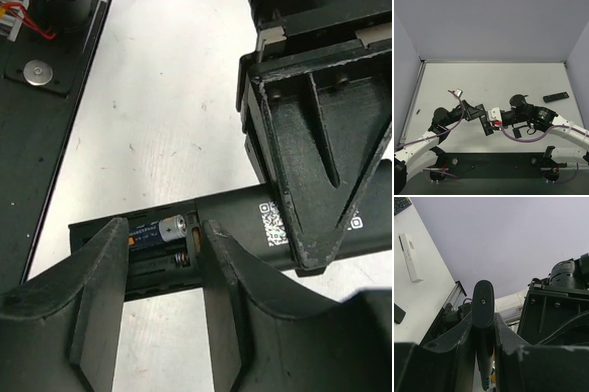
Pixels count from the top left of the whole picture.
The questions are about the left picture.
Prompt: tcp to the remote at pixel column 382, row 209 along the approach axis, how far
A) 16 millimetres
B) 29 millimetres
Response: A)

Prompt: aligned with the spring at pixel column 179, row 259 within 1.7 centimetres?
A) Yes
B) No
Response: B)

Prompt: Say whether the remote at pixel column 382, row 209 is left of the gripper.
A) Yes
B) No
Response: B)

